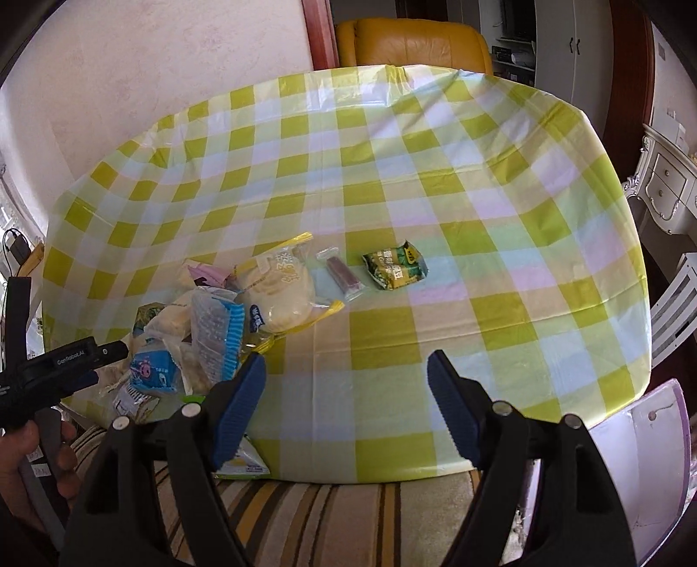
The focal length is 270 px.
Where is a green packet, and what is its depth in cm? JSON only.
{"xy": [394, 266], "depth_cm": 23.9}
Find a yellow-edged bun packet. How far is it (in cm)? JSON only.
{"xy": [282, 288], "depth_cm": 21.7}
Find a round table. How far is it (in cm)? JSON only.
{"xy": [435, 175], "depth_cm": 35.3}
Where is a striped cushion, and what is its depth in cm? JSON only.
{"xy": [327, 514], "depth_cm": 12.2}
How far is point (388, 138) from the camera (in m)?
0.416
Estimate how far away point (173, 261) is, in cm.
33.0
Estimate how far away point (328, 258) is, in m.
0.270
